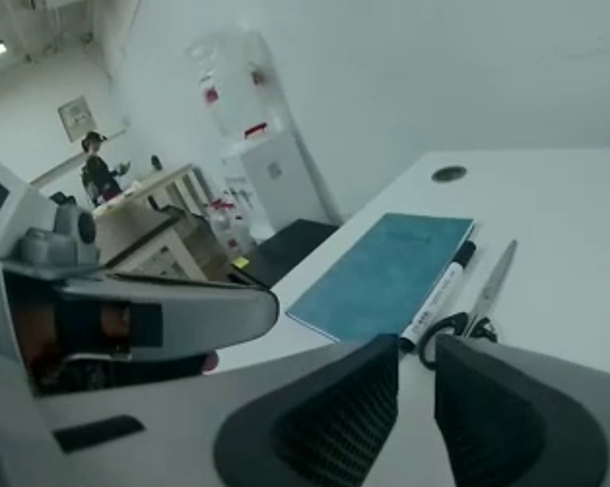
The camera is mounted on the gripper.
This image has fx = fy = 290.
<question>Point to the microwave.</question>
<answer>I can't see the microwave here.</answer>
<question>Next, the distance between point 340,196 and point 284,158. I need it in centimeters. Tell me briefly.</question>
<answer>Estimated: 30.2 cm.</answer>
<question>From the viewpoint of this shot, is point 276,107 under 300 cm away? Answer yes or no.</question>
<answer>Yes.</answer>
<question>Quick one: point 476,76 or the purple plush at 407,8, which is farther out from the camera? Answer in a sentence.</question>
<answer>I can't see the purple plush here.</answer>
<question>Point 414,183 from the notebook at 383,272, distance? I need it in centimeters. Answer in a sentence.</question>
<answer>That's roughly 25.2 cm.</answer>
